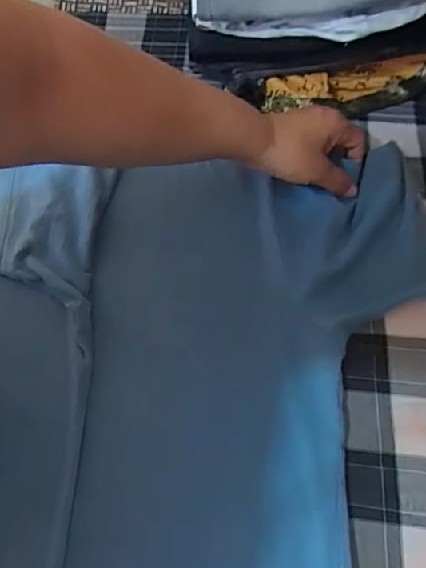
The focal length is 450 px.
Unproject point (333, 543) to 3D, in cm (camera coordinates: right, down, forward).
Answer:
(8.7, 19.3, 32.9)

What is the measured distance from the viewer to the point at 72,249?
1.404ft

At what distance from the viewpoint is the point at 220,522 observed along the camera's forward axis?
344 millimetres

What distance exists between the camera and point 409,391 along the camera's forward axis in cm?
38.9

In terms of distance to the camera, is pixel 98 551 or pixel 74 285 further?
pixel 74 285

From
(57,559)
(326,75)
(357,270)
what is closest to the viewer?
(57,559)

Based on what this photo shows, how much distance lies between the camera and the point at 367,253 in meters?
0.438

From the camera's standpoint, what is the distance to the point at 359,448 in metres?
0.366

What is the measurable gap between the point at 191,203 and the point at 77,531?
0.299m

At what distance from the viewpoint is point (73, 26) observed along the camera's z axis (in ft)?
0.893

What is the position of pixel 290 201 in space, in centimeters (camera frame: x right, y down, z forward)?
(7.0, -7.6, 43.7)

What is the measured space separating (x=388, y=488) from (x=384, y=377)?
89 mm

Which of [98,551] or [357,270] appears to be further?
[357,270]

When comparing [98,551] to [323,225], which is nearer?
[98,551]

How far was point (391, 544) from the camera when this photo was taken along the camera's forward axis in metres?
0.336

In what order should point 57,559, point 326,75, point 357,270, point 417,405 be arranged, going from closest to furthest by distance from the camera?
point 57,559, point 417,405, point 357,270, point 326,75

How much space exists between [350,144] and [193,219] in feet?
0.548

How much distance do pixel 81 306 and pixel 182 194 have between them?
14.2cm

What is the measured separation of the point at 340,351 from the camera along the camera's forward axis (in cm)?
39.5

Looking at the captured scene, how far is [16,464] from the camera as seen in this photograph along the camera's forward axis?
0.334 m

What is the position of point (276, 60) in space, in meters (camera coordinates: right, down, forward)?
(0.062, -0.229, 0.487)

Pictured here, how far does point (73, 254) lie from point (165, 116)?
0.552 ft

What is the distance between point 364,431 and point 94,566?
0.239 metres
